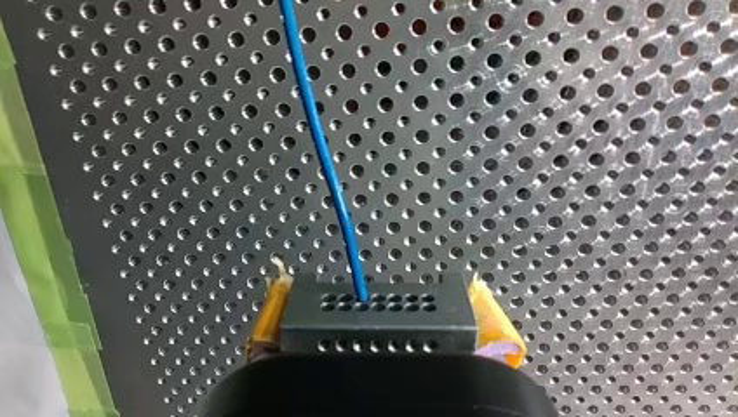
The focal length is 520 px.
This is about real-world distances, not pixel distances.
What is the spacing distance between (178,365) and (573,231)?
12.04 inches

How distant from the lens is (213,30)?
0.29 m

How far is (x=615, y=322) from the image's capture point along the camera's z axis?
35.9cm

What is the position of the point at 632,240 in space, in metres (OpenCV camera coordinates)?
(0.164, 0.011, 0.330)

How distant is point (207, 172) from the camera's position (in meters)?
0.33

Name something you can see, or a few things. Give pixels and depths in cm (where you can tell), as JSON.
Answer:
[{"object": "blue cable", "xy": [326, 165]}, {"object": "perforated table", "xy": [566, 174], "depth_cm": 31.3}, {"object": "connector", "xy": [378, 337]}]

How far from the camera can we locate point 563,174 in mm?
313

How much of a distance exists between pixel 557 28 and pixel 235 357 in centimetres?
31.2

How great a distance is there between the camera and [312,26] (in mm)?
284

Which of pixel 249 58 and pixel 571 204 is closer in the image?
pixel 249 58

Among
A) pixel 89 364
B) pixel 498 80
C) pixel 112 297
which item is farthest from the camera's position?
pixel 89 364

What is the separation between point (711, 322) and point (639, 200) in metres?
0.11

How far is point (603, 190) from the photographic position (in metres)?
0.32

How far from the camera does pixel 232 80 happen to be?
11.87 inches

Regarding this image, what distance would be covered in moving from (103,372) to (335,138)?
275 millimetres

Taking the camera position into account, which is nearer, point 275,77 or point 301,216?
point 275,77

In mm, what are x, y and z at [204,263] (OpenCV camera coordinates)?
(-115, 28, 361)

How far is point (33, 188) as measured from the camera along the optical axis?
34.4cm
